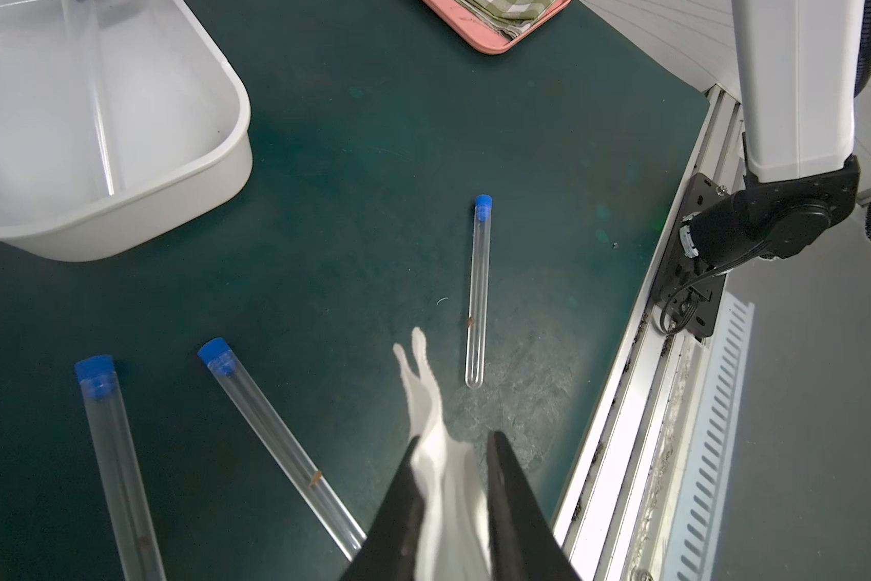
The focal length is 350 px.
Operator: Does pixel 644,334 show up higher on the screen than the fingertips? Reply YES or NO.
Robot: YES.
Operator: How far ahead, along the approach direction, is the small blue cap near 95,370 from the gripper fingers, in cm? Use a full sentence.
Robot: Moving straight along its axis, the tool tip reaches the level of the small blue cap near 95,370 after 9 cm.
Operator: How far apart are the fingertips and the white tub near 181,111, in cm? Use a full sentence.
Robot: Right now, the white tub near 181,111 is 33 cm from the gripper tips.
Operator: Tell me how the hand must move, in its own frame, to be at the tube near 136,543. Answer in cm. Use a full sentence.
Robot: It's 17 cm to the left, 12 cm down and 4 cm forward.
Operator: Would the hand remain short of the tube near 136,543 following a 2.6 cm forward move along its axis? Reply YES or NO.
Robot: YES
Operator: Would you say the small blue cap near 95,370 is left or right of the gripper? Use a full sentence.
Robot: Horizontally, the small blue cap near 95,370 is offset from the gripper to the left.
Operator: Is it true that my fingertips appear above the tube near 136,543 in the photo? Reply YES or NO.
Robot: YES.
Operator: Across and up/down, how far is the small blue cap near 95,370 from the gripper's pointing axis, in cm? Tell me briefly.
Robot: Go 21 cm to the left and 6 cm down.
